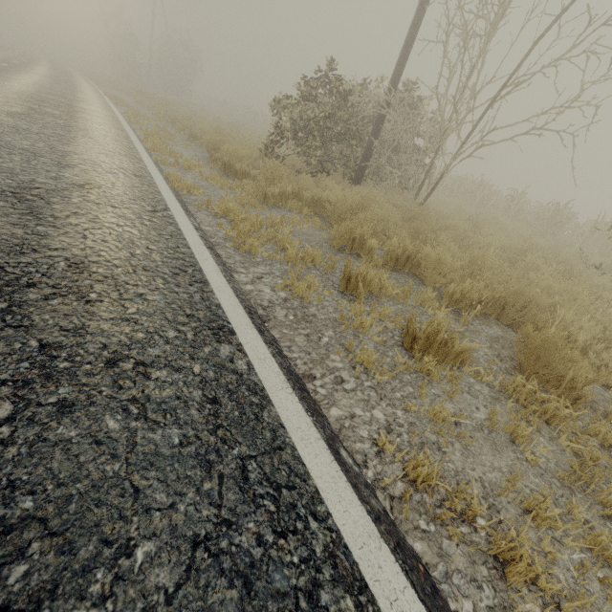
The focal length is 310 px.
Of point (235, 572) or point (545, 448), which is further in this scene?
point (545, 448)

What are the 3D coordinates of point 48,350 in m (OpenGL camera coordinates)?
(-1.26, -0.22, -1.50)

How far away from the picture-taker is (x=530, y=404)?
8.48 ft

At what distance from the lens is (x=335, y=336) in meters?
2.69

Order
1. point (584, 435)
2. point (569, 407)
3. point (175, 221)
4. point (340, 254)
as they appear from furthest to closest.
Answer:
point (340, 254), point (175, 221), point (569, 407), point (584, 435)

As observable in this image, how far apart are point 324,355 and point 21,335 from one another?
1.80m

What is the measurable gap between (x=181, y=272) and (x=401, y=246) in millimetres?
3307

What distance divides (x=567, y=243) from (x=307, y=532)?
15.8 m

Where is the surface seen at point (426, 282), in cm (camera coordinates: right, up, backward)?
(175, 34, -447)

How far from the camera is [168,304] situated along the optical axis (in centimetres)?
212

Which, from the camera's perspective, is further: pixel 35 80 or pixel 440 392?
pixel 35 80

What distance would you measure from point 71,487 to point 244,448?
62 cm

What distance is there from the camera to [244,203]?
5320mm

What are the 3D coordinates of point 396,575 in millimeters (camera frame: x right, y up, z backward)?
(338, -1007, -1145)

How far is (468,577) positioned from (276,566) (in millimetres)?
870

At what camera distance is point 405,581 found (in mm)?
1139

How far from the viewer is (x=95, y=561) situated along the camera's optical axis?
3.01ft

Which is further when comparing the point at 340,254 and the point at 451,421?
the point at 340,254

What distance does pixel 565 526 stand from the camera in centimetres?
165

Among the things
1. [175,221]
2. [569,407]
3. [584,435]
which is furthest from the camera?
[175,221]

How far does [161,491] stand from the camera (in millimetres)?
1132

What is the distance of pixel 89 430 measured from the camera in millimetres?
1234

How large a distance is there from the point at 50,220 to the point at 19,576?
270cm
